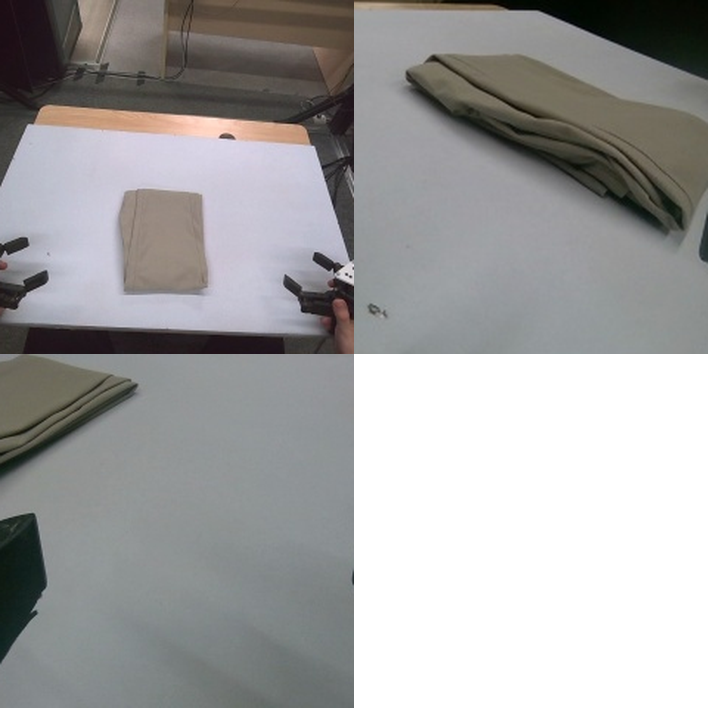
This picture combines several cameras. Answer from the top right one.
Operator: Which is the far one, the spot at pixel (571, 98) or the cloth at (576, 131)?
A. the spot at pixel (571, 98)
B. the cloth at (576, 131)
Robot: A
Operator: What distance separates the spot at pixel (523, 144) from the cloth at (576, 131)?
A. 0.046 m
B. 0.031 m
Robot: A
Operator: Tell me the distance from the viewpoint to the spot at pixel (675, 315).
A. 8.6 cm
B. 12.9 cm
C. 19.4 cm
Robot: C
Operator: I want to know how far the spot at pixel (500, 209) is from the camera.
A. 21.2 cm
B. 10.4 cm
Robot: A
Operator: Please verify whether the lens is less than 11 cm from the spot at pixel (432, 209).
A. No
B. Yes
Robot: A
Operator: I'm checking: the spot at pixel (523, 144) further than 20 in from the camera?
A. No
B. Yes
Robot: A
